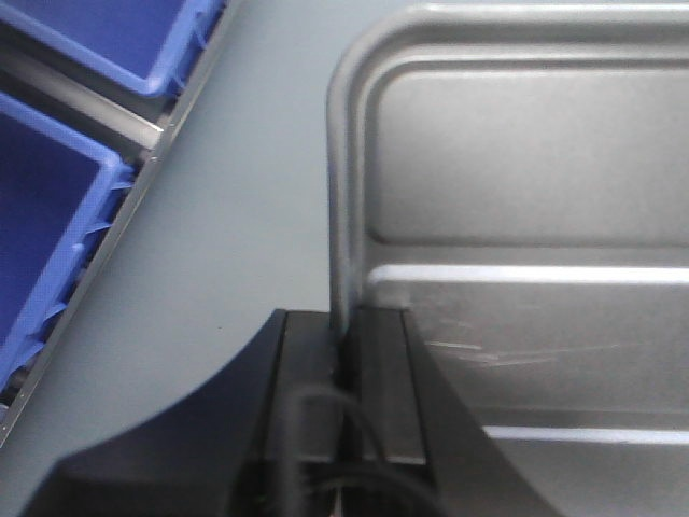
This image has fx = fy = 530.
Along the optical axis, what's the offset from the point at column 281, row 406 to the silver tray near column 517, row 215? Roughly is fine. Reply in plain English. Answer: The difference in camera distance, the silver tray near column 517, row 215 minus the point at column 281, row 406, is 34 mm.
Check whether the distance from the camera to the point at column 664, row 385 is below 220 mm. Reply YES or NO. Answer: YES
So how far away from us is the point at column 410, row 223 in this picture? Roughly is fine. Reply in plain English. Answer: The camera is separated from the point at column 410, row 223 by 116 mm.
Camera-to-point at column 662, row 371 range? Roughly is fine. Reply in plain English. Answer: Seen from the camera, the point at column 662, row 371 lies at a depth of 131 mm.
